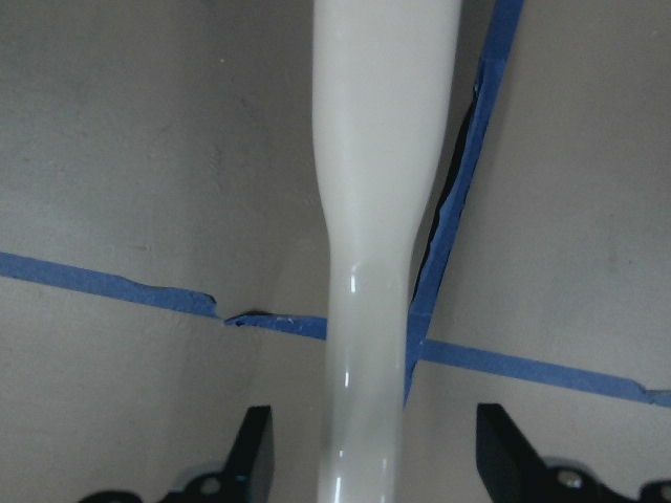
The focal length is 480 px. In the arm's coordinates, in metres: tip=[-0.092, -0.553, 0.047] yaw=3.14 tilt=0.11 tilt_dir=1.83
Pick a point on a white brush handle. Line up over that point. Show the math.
White brush handle: at (383, 51)
Where the gripper would land: (374, 430)
Offset right in the image ≈ 0.002 m
Offset up in the image ≈ 0.117 m
Image right, in the arm's axes = (cos(yaw), sin(yaw)) = (cos(3.14), sin(3.14)) = (-1.000, 0.002)
Image up, in the arm's axes = (-sin(yaw), cos(yaw)) = (-0.002, -1.000)
Move = offset right × image right + offset up × image up = 0.002 × (-1.000, 0.002) + 0.117 × (-0.002, -1.000) = (-0.002, -0.117) m
Target = tip + move = (-0.092, -0.553) + (-0.002, -0.117) = (-0.094, -0.670) m
Distance to move = √((-0.002)² + (-0.117)²) = 0.117 m
Lined up to begin with (within 0.02 m)? 0.117 ≥ 0.02, so no
